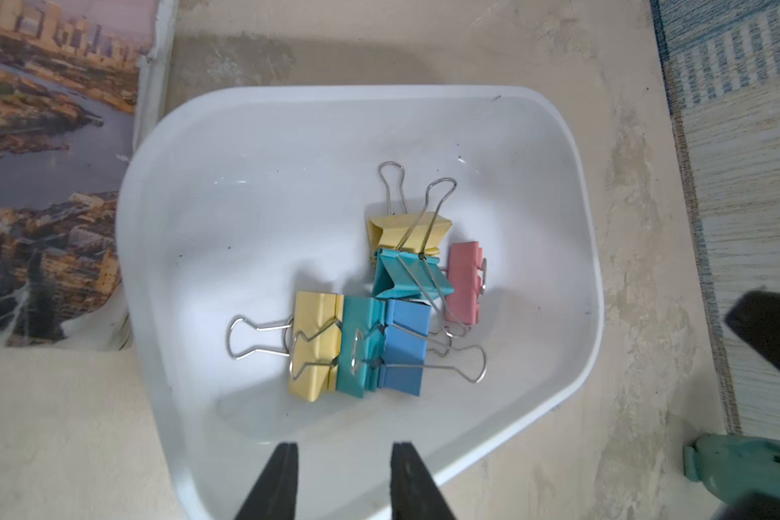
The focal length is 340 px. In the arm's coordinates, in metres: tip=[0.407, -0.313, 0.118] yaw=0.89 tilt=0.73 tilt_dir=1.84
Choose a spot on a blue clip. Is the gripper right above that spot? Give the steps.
Blue clip: pixel (408, 277)
Going straight down, the gripper lands at: (264, 389)
Error right in the picture ≈ 0.078 m
Error up in the picture ≈ 0.057 m
Picture right, in the arm's axes = (cos(yaw), sin(yaw)) = (cos(0.89), sin(0.89)) = (0.629, 0.777)
Picture up, in the arm's axes = (-sin(yaw), cos(yaw)) = (-0.777, 0.629)
Move = error right * picture right + error up * picture up = 0.078 * (0.629, 0.777) + 0.057 * (-0.777, 0.629) = (0.005, 0.096) m
Goal = tip + move = (0.407, -0.313) + (0.005, 0.096) = (0.412, -0.217) m
Distance to move = sqrt(0.005^2 + 0.096^2) = 0.096 m
Lined up (within 0.02 m)? 0.096 >= 0.02, so no
